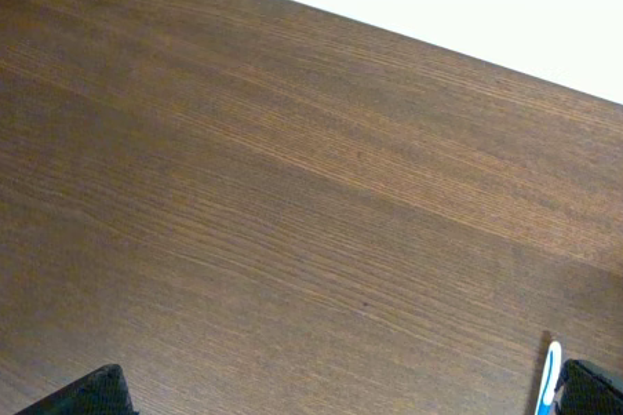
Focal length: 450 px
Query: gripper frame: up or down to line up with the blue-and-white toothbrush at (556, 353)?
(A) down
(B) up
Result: A
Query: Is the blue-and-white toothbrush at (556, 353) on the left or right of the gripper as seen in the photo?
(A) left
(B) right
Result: B
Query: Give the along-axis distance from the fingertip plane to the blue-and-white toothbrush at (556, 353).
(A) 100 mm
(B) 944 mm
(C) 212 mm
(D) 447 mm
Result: C
